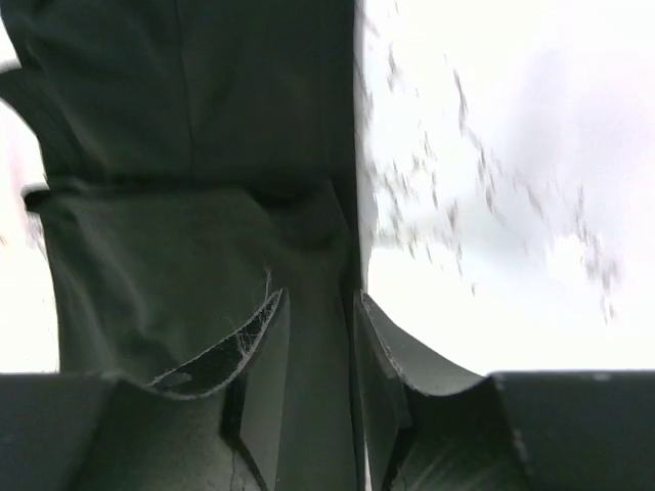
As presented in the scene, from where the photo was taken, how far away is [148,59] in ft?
0.697

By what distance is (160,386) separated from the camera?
67 millimetres

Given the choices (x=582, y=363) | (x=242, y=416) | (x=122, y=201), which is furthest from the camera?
(x=122, y=201)

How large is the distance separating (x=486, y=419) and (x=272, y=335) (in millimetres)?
76

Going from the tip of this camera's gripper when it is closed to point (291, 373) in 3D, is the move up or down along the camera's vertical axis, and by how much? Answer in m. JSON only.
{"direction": "down", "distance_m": 0.049}

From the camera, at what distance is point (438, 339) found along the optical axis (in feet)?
0.605

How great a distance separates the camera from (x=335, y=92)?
0.173 m

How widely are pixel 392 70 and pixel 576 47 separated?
0.216 ft

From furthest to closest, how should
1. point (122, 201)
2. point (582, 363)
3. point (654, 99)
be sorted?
point (122, 201)
point (582, 363)
point (654, 99)

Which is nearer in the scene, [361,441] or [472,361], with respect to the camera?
[472,361]

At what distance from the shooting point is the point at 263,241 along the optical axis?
0.684 ft

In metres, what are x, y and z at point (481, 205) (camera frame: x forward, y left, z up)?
(0.163, -0.064, 0.017)

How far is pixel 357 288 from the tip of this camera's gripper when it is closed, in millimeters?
47

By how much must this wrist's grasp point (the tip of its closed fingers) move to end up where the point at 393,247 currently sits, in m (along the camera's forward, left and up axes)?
(0.034, -0.033, 0.020)

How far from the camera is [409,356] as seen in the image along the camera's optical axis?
0.286 feet

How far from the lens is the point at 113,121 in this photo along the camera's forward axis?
0.230 metres

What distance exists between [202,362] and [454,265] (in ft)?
0.400

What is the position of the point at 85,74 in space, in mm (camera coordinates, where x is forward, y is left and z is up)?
(230, 140, 100)

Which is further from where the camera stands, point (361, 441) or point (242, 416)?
point (361, 441)

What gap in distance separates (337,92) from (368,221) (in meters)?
0.058

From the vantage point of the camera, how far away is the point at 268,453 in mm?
87

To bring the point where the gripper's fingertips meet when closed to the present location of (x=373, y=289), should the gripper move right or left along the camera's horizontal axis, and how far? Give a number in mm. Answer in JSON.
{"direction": "right", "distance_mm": 25}

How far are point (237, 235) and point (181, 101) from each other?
7.6 centimetres

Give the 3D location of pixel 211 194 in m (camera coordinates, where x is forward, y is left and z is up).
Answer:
(0.214, 0.061, 0.028)

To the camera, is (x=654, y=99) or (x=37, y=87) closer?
(x=654, y=99)

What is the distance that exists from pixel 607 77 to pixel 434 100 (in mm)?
59

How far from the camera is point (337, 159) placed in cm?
17.9
